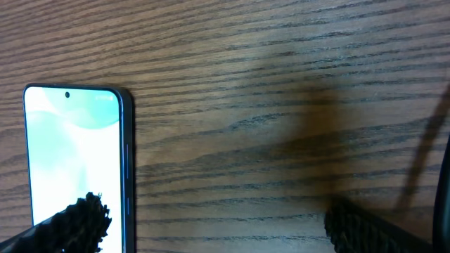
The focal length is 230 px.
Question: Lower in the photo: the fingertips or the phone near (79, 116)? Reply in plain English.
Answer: The fingertips are lower in the photo.

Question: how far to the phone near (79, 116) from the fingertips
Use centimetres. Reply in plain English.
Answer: Looks like 9.3 centimeters.

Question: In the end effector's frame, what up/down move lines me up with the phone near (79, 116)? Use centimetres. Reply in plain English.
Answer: You'd move 2.4 centimeters up.

